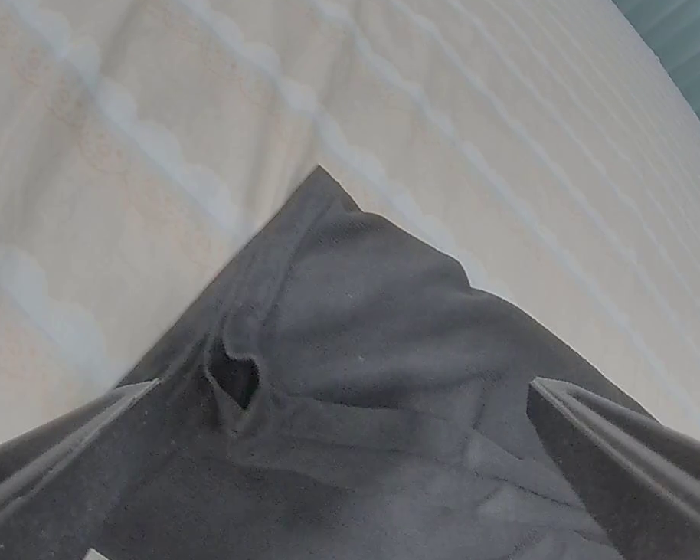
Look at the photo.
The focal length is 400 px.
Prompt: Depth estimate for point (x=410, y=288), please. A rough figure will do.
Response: 18 cm

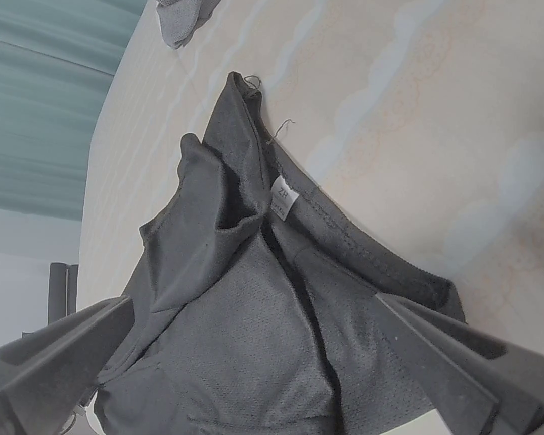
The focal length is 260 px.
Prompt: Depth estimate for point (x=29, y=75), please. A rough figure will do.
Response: 102 cm

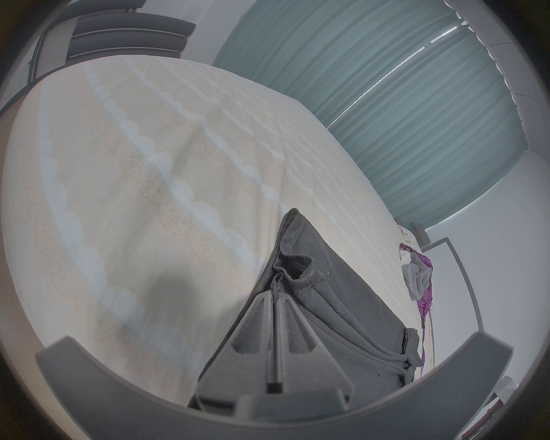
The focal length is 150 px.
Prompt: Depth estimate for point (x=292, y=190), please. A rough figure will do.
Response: 20 cm

